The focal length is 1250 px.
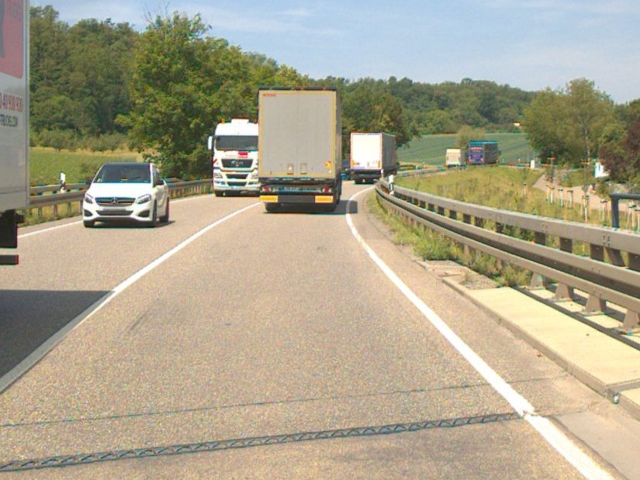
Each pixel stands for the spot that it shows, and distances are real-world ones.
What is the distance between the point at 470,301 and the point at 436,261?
568 centimetres

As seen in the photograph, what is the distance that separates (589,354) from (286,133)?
30.2m

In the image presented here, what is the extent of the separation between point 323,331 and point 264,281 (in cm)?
512

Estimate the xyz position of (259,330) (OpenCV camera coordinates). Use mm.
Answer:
(-572, 817, 11925)

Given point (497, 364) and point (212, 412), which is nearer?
point (212, 412)

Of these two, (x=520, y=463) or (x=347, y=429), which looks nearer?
(x=520, y=463)

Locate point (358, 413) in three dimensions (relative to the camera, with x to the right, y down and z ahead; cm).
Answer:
(24, 106, 812)

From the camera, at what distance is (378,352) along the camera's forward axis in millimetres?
10868

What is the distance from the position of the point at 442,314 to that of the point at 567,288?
1391mm

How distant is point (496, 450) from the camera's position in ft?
23.1

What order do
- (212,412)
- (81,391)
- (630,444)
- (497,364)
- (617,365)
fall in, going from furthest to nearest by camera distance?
(497,364), (617,365), (81,391), (212,412), (630,444)

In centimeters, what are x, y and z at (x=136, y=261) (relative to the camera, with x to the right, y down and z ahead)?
(-295, 33, 2006)

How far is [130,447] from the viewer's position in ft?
23.0

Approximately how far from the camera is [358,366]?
10094mm

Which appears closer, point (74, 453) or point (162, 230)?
point (74, 453)

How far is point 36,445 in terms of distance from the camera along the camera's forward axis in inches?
277

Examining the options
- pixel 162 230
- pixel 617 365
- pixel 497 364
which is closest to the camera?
pixel 617 365

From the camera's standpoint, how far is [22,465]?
259 inches

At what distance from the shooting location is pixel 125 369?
9785 millimetres

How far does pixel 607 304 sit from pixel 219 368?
435 cm

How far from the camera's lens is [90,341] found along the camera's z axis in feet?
36.5

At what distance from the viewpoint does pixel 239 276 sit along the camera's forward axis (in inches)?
701

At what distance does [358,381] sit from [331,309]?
475cm
